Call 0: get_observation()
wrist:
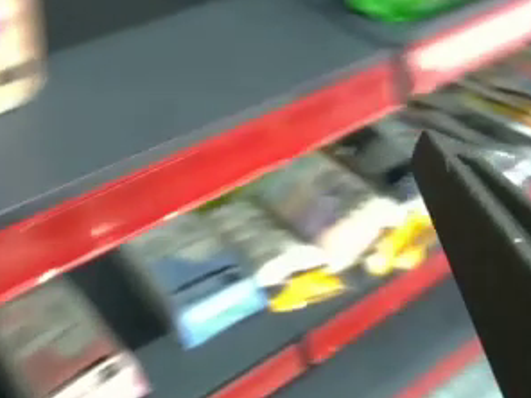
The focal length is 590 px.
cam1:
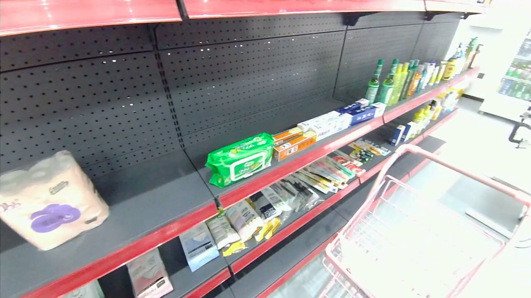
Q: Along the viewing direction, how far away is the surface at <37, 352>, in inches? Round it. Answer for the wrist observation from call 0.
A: 25
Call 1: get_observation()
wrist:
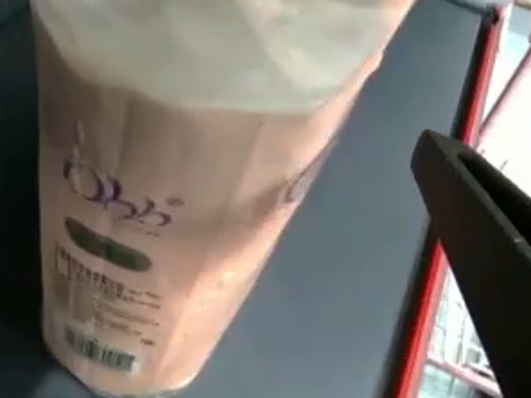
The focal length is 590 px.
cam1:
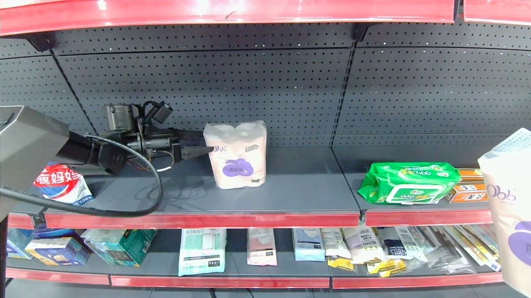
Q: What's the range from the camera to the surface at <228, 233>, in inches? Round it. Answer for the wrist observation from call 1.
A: 6
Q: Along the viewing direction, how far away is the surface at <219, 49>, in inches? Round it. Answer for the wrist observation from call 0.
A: 18
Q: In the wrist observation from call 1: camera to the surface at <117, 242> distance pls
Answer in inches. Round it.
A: 6
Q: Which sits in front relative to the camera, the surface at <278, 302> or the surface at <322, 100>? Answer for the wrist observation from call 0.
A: surface at <322, 100>
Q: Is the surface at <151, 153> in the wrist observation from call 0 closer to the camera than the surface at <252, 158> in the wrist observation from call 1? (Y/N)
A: N
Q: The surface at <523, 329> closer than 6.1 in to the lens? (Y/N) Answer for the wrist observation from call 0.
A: Y
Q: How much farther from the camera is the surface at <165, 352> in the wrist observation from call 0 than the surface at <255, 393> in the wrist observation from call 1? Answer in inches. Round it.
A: 18
